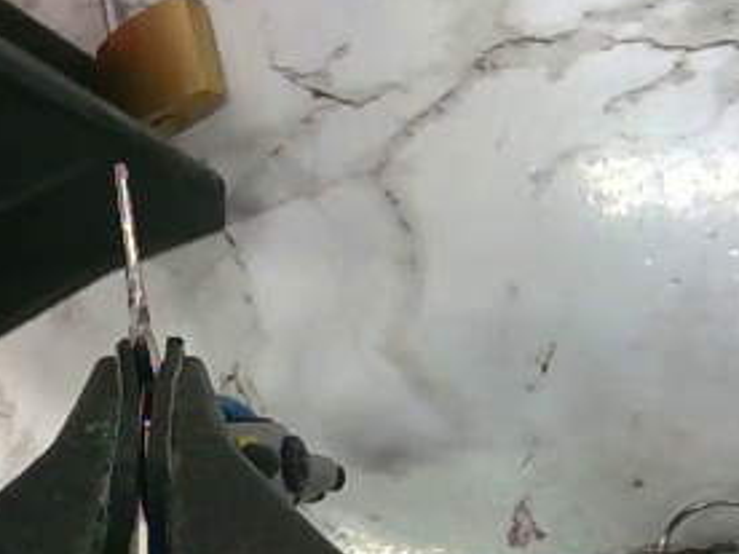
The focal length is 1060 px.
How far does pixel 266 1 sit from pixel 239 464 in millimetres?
156

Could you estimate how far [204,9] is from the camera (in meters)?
0.24

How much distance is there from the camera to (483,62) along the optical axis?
0.687ft

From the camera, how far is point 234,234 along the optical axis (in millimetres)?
238

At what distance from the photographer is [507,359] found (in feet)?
0.67

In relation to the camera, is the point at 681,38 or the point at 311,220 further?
the point at 311,220

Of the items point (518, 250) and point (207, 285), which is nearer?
point (518, 250)

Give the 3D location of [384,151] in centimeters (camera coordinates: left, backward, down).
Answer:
(-0.3, -22.0, -2.6)

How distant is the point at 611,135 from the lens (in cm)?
19.6

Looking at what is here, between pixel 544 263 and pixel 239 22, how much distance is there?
0.302 feet

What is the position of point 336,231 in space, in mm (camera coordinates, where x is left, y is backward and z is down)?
(7, -224, -10)

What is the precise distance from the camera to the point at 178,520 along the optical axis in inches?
3.48

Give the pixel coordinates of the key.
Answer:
(129,244)

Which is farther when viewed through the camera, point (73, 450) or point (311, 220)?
point (311, 220)

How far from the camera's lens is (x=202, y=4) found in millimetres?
239

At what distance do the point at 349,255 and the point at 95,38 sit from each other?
0.317 feet

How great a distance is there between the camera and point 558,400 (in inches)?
7.82

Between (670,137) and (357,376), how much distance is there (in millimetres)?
76
